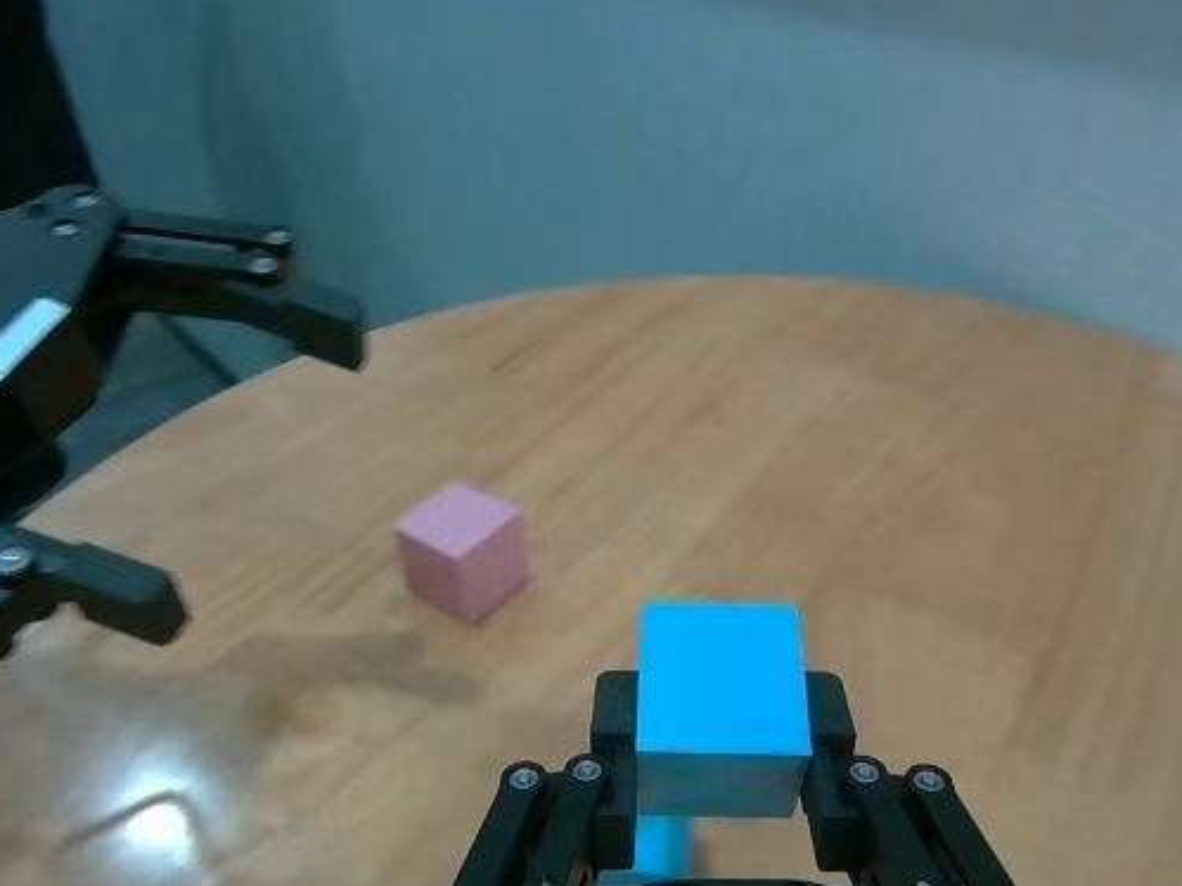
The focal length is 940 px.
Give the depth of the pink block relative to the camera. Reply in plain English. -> The depth of the pink block is 11.7 inches.
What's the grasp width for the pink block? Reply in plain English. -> The span of the pink block from edge to edge is 1.7 inches.
